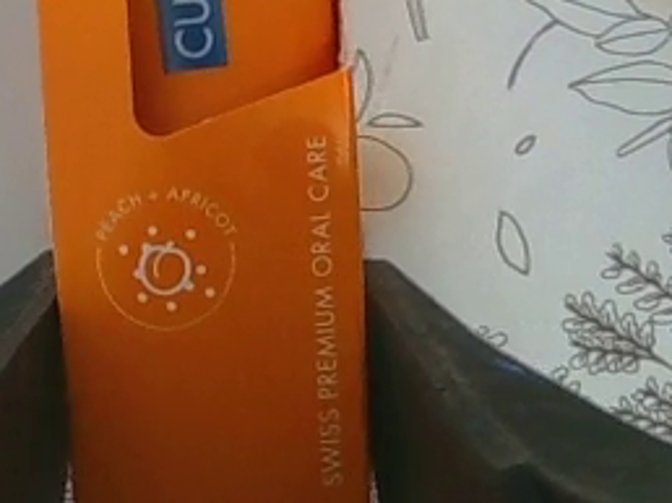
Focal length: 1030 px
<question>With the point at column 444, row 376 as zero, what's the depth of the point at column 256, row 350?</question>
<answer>Roughly 0.8 in.</answer>
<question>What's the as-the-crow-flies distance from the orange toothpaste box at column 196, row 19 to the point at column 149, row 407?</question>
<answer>It's about 1.8 in.</answer>
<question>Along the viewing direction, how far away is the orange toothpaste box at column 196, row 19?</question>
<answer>That's 4.7 in.</answer>
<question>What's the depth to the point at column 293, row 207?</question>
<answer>Close to 4.8 in.</answer>
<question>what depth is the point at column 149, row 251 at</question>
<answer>Maybe 4.7 in.</answer>
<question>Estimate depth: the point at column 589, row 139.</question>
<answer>Estimated at 6.2 in.</answer>
